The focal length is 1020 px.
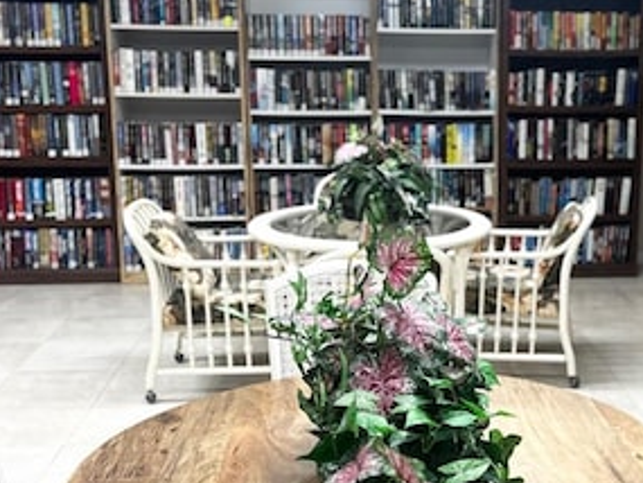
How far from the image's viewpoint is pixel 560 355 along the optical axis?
15.0ft

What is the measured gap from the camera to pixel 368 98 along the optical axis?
6.41m

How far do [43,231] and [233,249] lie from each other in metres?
1.35

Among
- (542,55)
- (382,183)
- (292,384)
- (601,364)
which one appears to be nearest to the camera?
(292,384)

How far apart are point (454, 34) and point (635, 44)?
3.80 feet

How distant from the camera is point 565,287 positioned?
4387mm

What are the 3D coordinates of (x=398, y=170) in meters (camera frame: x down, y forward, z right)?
(-0.27, 3.91, 0.30)

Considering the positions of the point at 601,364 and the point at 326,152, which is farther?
the point at 326,152

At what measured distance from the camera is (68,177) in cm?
679

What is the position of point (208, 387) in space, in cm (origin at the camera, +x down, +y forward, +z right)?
(65, 468, -49)

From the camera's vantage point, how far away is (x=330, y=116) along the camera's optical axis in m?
6.48

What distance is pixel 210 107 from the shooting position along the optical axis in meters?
6.86

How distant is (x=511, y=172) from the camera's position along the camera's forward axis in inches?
256

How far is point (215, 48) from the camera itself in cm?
676

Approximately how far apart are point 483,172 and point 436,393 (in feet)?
17.2

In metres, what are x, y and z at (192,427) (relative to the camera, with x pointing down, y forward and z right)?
(0.36, 2.00, -0.24)

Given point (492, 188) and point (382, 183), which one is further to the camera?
point (492, 188)

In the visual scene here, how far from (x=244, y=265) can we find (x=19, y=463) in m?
1.10

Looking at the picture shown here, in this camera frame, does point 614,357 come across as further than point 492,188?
No

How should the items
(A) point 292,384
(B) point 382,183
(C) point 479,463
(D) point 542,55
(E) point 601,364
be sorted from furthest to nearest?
(D) point 542,55 → (E) point 601,364 → (B) point 382,183 → (A) point 292,384 → (C) point 479,463

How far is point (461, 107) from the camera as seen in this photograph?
6419mm

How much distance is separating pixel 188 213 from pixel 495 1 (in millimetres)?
2337

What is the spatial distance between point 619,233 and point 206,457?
5.16 m
